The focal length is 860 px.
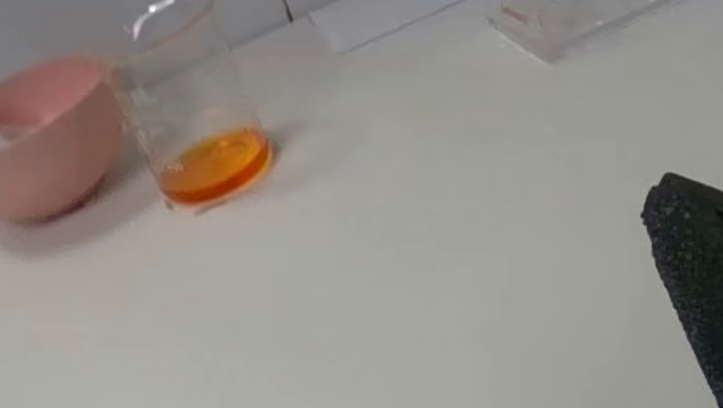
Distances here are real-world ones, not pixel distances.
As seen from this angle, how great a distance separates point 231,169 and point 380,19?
18.8 cm

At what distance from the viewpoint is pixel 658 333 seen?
32.9 centimetres

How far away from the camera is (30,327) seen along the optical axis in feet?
1.520

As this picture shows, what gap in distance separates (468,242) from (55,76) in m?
0.361

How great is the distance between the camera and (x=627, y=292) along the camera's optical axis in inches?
13.83

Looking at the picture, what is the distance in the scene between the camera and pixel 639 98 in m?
0.454

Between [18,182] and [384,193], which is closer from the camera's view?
[384,193]

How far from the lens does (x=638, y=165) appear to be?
0.413 m

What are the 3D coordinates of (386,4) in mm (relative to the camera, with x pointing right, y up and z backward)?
(16, 145, -644)

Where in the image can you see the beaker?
[197, 106]

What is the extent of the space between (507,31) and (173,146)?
0.718 ft

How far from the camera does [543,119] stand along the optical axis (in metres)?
0.465

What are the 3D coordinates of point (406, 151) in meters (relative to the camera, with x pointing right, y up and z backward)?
(0.023, 0.029, -0.484)

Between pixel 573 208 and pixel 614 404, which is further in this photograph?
pixel 573 208

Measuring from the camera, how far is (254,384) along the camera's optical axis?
1.215 feet

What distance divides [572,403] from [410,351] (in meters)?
0.071

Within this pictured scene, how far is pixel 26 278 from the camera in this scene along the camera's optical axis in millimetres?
508

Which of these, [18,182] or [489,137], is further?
[18,182]
